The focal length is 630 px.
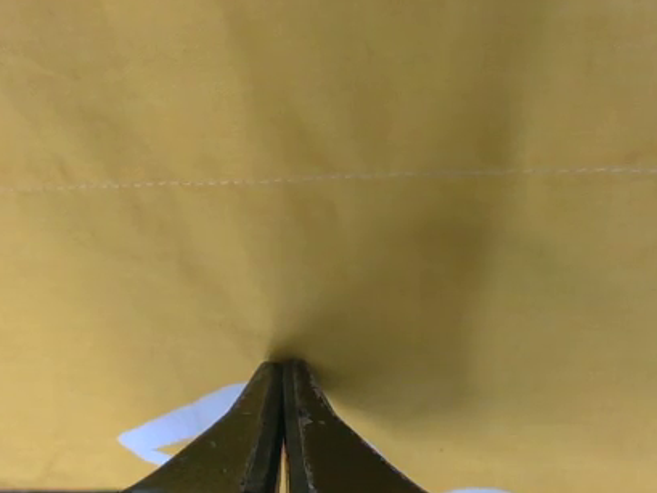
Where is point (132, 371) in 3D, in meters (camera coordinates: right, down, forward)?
(-0.050, 0.032, 0.157)

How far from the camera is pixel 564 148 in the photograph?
101 millimetres

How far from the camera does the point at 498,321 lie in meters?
0.12

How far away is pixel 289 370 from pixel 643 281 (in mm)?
70

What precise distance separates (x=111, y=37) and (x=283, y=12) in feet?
0.10

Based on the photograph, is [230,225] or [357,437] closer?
[357,437]

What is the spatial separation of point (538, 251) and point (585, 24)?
3.9cm

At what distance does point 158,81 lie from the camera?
0.11 metres

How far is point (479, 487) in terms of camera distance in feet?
0.51

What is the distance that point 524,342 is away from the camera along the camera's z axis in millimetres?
126

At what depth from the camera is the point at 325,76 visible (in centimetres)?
10.2

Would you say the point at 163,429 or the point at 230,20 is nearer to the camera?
the point at 230,20

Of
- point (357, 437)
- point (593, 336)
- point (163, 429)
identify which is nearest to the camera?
point (357, 437)

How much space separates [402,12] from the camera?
9.4 cm

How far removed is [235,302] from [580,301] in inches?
2.72

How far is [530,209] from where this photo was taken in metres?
0.11

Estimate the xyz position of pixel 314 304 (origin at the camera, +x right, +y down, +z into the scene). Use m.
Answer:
(-0.003, 0.012, 0.131)

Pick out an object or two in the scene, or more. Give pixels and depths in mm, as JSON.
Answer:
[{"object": "cloth", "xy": [460, 106], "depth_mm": 101}]
